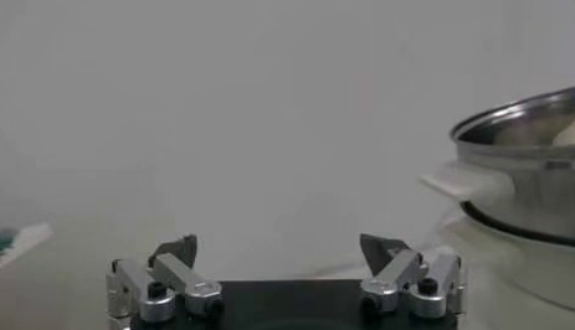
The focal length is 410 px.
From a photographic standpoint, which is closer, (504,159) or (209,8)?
(504,159)

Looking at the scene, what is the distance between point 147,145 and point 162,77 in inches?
4.39

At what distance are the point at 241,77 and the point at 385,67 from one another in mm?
224

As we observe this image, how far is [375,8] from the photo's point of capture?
0.62 metres

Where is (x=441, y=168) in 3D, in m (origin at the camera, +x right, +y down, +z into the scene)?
(0.144, 0.002, 0.394)

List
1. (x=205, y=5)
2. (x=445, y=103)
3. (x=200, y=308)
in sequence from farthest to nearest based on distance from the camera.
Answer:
(x=445, y=103) → (x=205, y=5) → (x=200, y=308)

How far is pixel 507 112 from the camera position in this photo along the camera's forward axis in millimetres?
486

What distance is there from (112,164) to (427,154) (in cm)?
50.7

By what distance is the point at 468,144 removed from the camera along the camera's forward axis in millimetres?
360

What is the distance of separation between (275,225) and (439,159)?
0.28 meters

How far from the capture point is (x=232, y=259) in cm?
68.3

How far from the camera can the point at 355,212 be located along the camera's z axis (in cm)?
67.8

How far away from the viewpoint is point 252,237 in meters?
0.68

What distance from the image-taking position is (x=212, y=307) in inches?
6.75

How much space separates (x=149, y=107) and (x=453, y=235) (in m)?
0.47

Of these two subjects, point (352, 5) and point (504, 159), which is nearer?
point (504, 159)

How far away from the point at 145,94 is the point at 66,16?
0.17 meters

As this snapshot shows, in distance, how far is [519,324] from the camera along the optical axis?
376mm

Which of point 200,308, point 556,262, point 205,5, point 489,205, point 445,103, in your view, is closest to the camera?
point 200,308

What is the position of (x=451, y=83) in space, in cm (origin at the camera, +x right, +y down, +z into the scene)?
(25.4, -12.7, 64.7)

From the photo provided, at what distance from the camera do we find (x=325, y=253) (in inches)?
27.08

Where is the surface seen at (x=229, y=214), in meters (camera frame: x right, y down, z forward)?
(-0.097, 0.080, 0.668)

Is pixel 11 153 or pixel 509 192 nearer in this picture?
pixel 509 192
